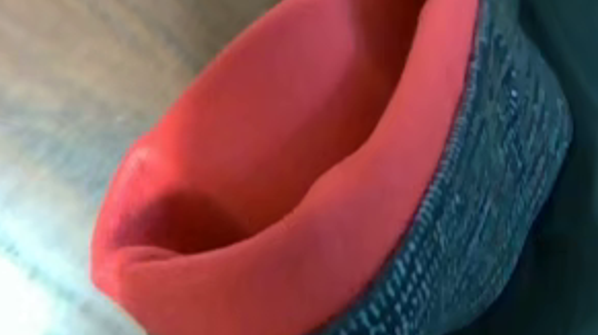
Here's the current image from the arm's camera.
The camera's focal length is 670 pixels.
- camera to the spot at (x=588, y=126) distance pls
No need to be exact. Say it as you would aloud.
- ten inches
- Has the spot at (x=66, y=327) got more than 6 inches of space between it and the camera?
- yes
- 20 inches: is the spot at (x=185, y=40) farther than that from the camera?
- no
